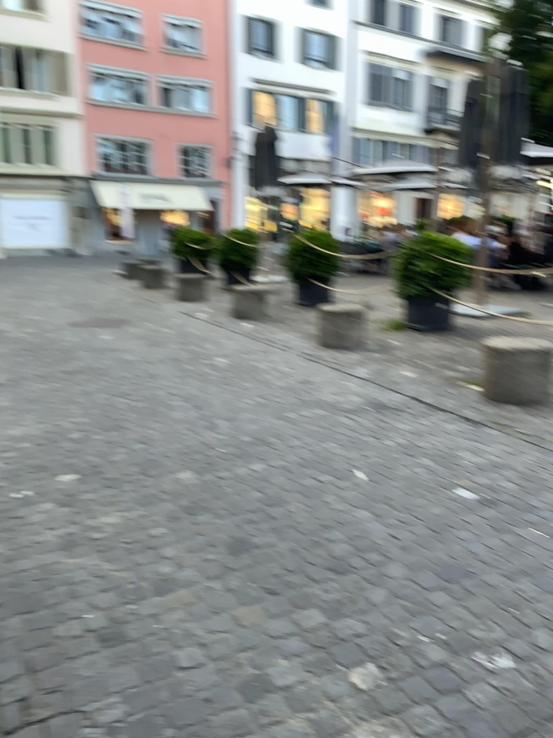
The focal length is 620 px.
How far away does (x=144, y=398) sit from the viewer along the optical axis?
4.60 meters

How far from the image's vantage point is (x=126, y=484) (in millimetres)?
3113

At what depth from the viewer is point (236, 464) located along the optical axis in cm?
336

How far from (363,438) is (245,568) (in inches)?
62.7

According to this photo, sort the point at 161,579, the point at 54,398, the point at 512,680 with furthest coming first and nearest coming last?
1. the point at 54,398
2. the point at 161,579
3. the point at 512,680

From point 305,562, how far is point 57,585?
92 cm

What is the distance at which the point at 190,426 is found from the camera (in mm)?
3963

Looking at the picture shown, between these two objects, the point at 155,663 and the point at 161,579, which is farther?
the point at 161,579

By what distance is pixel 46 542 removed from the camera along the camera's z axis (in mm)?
2570

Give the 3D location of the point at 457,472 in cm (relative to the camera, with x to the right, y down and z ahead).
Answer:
(97, 59, 326)

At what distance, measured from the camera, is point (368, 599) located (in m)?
2.13

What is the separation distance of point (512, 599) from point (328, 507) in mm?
920

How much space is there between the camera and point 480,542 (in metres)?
2.53

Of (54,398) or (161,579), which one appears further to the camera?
(54,398)

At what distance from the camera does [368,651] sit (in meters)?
1.88

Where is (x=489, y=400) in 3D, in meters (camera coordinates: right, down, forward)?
(1.64, 0.30, 4.72)

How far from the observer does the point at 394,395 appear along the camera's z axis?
4828 mm

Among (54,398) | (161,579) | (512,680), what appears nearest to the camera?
(512,680)

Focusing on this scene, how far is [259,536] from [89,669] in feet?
2.98

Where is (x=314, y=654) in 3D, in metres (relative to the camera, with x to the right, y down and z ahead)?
(0.12, 0.89, 1.87)

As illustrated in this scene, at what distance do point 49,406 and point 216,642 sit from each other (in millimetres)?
2911

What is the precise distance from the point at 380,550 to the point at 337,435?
1392 mm
